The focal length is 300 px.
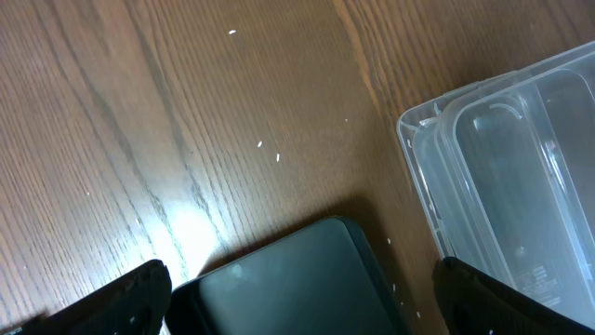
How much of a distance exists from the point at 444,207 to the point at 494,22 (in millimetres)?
189

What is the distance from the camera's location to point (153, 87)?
29.3cm

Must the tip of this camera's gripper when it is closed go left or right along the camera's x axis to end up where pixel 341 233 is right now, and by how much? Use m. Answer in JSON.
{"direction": "right", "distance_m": 0.042}

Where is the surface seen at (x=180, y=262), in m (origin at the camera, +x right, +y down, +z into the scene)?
(-0.117, 0.093, 0.296)

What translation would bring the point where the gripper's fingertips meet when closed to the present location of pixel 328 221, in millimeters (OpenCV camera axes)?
(29, 18, 198)

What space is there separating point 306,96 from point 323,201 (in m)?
0.104

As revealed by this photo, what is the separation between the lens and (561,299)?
0.294 metres

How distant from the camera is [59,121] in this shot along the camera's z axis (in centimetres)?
29.3

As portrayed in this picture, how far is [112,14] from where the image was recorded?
29.1 centimetres

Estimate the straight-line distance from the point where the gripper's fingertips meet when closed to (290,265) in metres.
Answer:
0.209

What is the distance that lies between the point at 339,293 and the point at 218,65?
252 millimetres

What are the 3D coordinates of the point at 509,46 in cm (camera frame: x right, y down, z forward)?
(20.6, -11.9, 29.4)

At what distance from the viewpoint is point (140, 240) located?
295mm

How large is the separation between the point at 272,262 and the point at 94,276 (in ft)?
0.583

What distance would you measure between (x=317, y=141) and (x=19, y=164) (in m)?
0.293

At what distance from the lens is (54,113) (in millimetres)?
293

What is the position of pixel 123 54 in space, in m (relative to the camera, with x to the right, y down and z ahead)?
(-0.172, -0.111, 0.292)

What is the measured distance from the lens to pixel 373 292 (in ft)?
0.967

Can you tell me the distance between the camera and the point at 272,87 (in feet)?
0.963

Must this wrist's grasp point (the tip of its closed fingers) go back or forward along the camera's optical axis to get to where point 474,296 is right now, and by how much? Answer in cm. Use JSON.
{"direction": "back", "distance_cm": 2.4}

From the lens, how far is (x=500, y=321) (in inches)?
2.45

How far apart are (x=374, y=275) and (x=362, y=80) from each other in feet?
0.627
